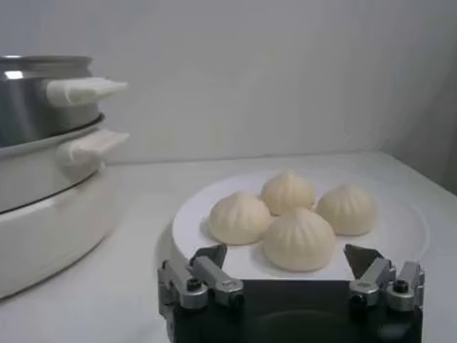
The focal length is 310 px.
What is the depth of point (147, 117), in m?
0.658
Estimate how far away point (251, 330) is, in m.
0.125
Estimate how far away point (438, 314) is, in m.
0.280
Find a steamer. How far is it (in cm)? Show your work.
Pixel: (20, 171)
Opposite edges: (46, 56), (46, 278)
Apparent size = 278 - 56 = 222 px
Actual size ≈ 22.5 cm
Distance = focal length × actual size / apparent size = 310 × 22.5 / 222 = 31.4 cm
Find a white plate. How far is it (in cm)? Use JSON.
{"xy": [397, 233], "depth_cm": 38.4}
